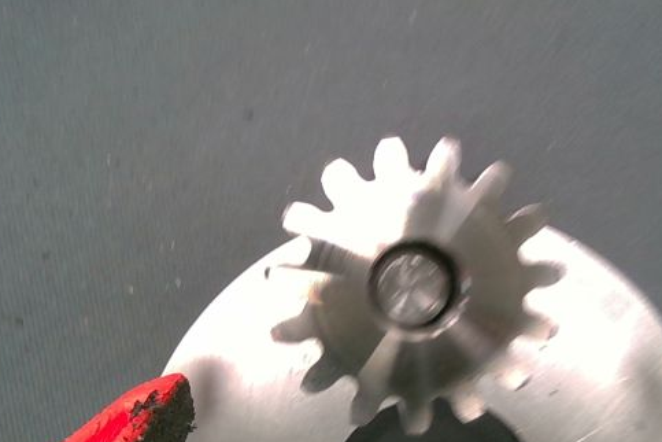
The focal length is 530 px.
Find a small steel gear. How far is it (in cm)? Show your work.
Pixel: (415, 310)
Opposite edges: (403, 428), (433, 148)
Span in the image = √((433 - 403)² + (428 - 148)²) = 282 px
Physical span ≈ 4.7 cm
Distance from the camera = focal length · physical span / span in the image = 530 · 4.7 / 282 = 8.8 cm
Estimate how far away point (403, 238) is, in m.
0.088
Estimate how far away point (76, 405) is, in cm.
12.1
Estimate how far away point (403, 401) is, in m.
0.088
